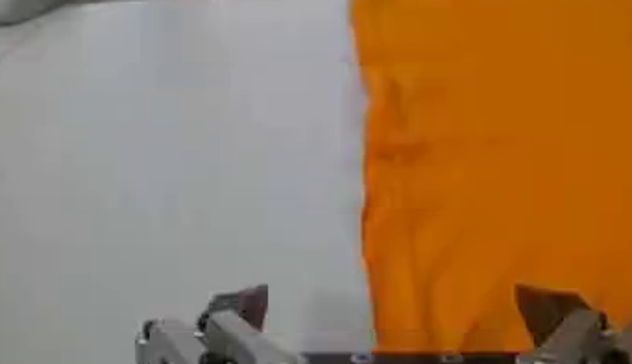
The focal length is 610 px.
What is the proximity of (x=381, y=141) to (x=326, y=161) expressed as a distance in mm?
35

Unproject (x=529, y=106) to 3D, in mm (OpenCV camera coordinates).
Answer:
(135, -48, 374)

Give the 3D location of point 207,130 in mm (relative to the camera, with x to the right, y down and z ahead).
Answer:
(-70, -34, 403)

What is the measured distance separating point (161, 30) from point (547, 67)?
0.345 metres

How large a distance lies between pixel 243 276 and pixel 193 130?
149mm

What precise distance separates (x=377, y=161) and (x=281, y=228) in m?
0.070

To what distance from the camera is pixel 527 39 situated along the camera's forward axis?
45.5cm

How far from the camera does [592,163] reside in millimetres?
318

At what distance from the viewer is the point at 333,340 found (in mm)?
249

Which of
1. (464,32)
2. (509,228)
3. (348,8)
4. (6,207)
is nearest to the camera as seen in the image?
(509,228)

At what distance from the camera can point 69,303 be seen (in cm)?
28.8

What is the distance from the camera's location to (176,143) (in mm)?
394

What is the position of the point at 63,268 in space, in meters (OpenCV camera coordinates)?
(-0.122, 0.042, 0.307)

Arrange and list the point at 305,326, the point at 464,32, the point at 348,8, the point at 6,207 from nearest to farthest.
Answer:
the point at 305,326 → the point at 6,207 → the point at 464,32 → the point at 348,8

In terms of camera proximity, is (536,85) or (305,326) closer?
(305,326)

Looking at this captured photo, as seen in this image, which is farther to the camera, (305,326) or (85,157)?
(85,157)

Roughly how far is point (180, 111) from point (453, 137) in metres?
0.192

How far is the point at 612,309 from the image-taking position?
0.239 meters

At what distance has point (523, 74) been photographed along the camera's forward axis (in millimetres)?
409

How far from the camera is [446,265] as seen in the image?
27.2cm

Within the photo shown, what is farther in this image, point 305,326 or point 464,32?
point 464,32

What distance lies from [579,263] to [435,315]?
7.0 centimetres

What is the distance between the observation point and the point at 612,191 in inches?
11.70
